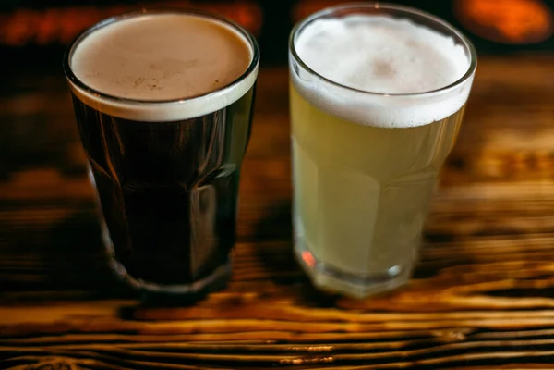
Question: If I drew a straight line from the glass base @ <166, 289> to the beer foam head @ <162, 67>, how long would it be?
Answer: Roughly 11.4 cm.

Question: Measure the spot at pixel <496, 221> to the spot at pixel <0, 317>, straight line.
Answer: Approximately 26.6 cm.

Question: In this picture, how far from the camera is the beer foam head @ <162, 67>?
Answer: Roughly 39.6 cm from the viewpoint.

